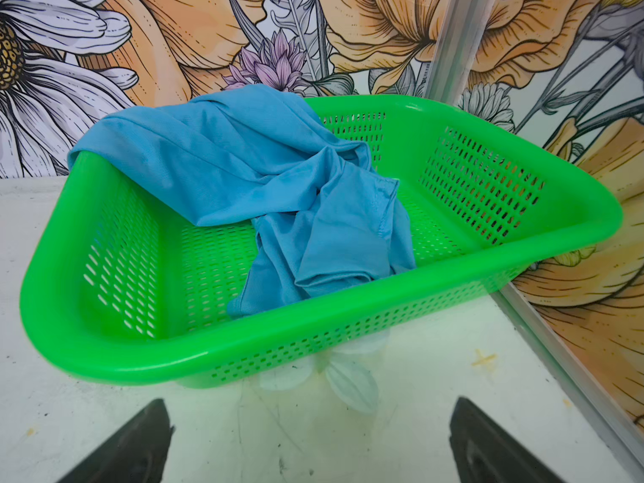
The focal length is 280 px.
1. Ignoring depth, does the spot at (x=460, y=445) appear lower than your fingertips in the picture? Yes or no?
yes
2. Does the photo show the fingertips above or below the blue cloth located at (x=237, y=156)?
below
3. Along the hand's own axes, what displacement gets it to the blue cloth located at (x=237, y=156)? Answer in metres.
left by 0.08 m, up by 0.03 m and forward by 0.26 m
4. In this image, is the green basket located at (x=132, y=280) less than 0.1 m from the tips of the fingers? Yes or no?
no
